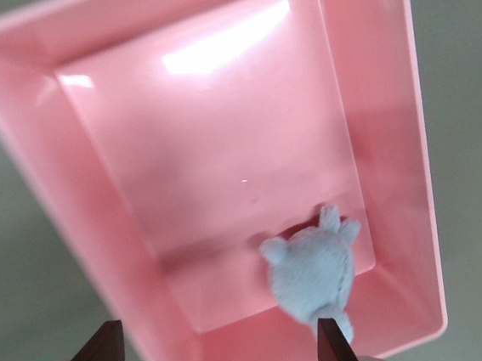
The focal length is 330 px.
Question: The small pale grey plush toy doesn't move. Which way, right or left, does the pink bin @ (177, 131) need to travel in the image to reach it?
Answer: right

Question: With respect to the image's vertical axis, is the small pale grey plush toy displaced down or up from the pink bin @ (177, 131)?
Answer: down

